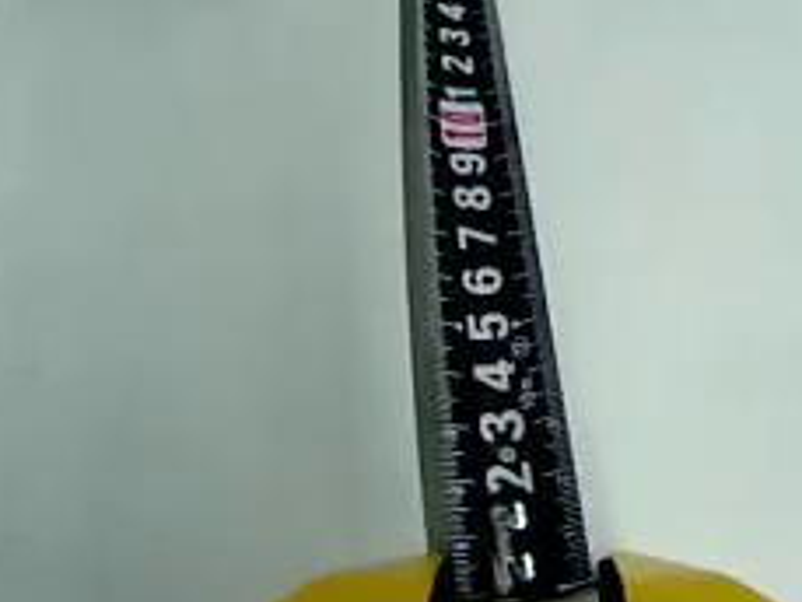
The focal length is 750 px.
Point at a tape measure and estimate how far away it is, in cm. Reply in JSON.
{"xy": [492, 404], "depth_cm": 13.1}
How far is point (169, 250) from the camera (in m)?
0.159
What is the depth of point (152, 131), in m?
0.177
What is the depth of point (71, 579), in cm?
11.7
